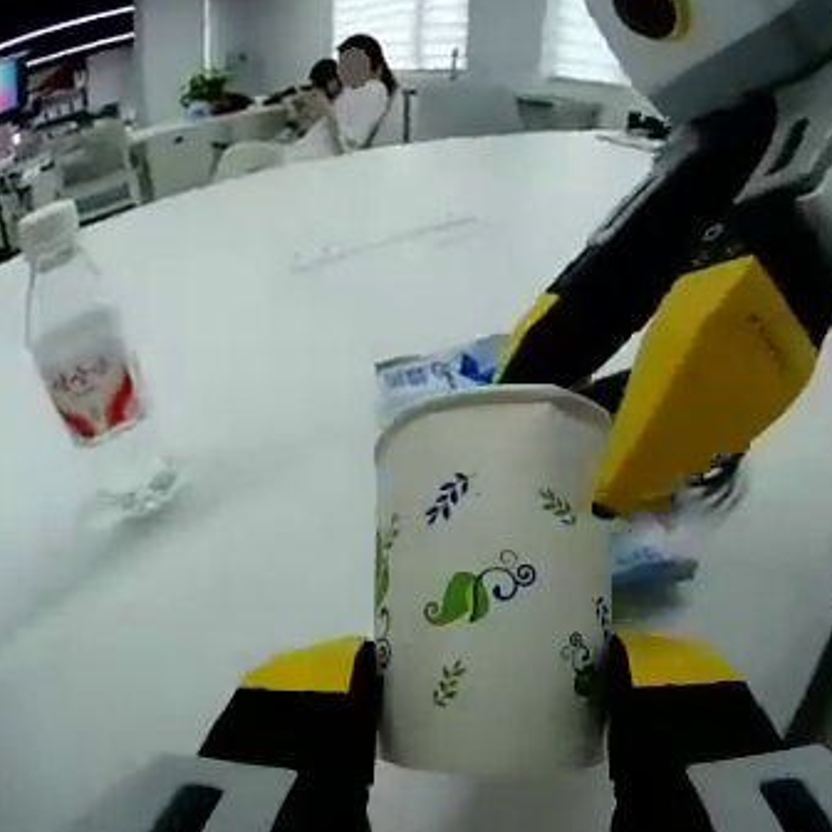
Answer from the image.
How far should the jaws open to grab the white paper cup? ~52 mm
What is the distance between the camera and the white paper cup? ~100 mm
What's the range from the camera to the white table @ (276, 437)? ~319 mm
